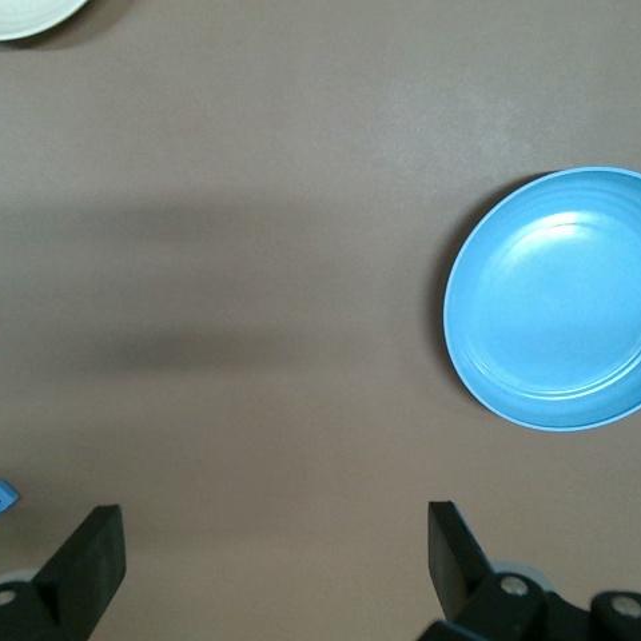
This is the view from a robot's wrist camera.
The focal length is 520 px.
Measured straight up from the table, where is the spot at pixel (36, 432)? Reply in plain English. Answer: Its height is 0.0 inches.
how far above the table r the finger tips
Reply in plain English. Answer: The drop is 9.7 inches.
